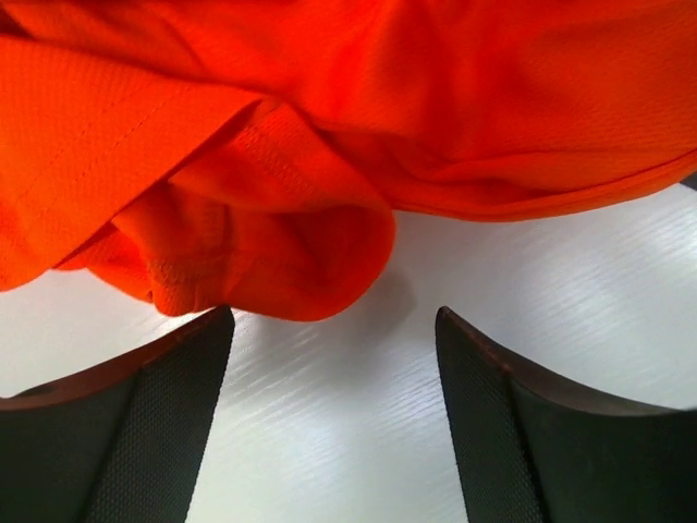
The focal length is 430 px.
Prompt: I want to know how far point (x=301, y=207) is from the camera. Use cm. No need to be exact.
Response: about 13 centimetres

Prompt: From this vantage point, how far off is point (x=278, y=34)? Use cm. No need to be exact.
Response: about 13 centimetres

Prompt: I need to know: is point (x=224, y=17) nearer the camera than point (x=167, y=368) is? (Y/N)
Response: N

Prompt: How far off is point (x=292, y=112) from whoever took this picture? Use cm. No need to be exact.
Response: about 13 centimetres

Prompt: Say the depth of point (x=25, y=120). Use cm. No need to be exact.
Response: about 11 centimetres

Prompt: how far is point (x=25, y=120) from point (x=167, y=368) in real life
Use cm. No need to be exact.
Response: about 8 centimetres

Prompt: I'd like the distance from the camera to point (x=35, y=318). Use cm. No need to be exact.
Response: about 17 centimetres

